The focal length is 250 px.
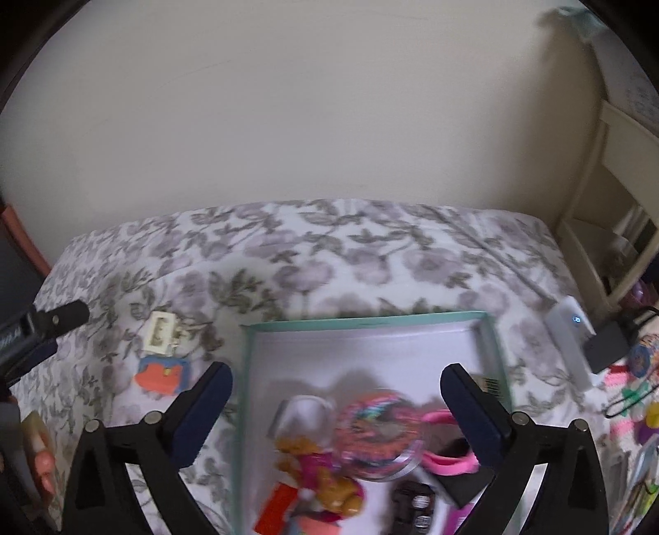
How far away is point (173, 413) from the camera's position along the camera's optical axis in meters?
0.064

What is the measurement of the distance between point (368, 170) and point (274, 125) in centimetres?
16.0

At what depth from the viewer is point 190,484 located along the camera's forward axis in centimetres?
16.0

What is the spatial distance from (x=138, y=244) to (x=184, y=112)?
0.864 ft

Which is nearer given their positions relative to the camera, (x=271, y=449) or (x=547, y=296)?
(x=271, y=449)

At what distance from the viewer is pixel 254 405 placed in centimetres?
20.7

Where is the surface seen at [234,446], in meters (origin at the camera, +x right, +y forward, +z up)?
(-0.080, 0.164, -0.126)

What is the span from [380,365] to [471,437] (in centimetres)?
15.5

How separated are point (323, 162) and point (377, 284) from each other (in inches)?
8.31

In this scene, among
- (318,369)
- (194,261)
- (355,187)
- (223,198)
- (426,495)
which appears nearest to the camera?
(426,495)

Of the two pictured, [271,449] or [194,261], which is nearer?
[271,449]

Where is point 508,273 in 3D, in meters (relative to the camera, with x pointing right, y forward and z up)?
(0.230, 0.276, 0.022)

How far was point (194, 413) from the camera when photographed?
0.227 ft

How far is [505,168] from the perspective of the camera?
31.1cm

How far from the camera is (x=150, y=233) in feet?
1.295

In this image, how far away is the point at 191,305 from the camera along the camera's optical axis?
28.6cm

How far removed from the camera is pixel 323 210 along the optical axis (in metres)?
0.370

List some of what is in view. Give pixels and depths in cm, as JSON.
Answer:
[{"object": "teal-rimmed tray", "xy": [371, 322], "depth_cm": 22.8}, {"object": "round multicoloured disc", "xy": [381, 432], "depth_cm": 15.0}, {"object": "pink watch", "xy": [447, 463], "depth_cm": 12.9}]
